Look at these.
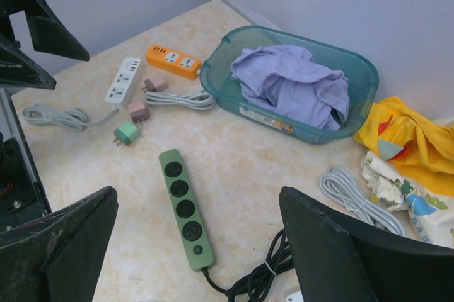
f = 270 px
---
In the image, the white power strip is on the left.
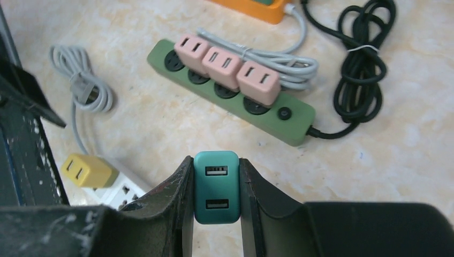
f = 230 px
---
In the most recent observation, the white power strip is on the left.
